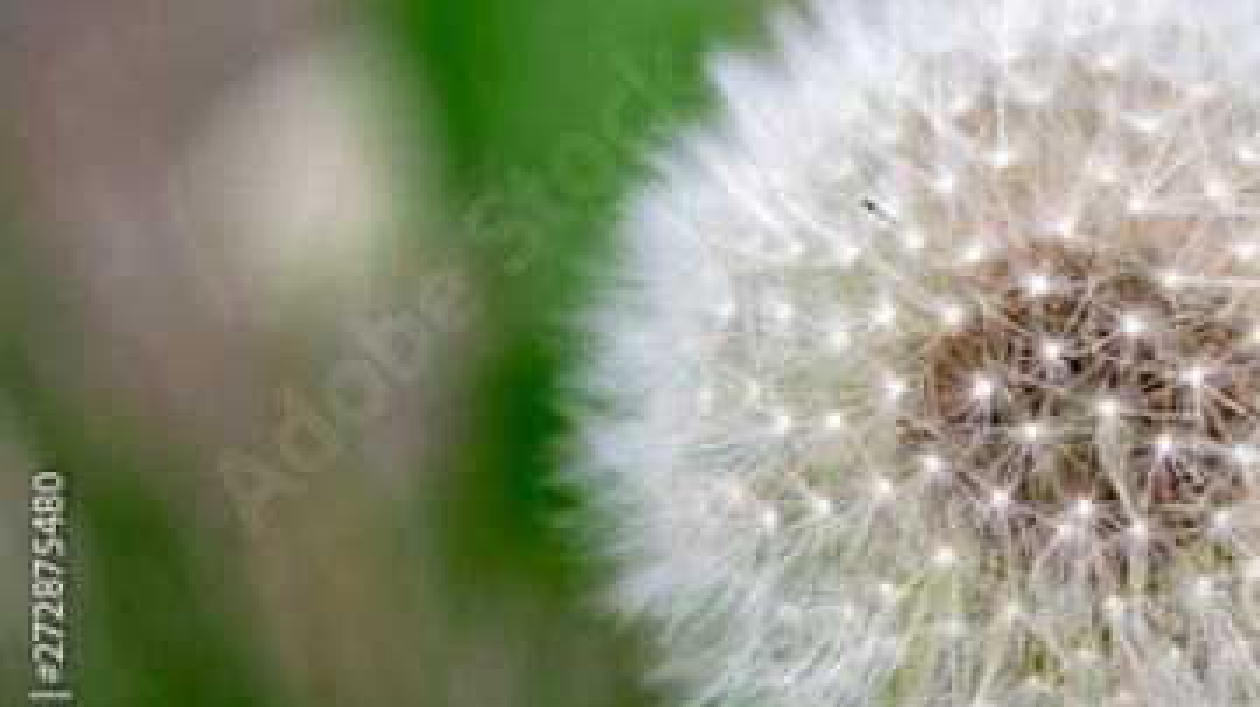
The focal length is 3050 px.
**Before the grasp: does the brown seed head center fit within a 3cm grip aperture? Return a boolean.**
true

**So how far away from us is the white sphere of seeds in this picture? Roughly is fine.**
The range from the camera to the white sphere of seeds is 13cm.

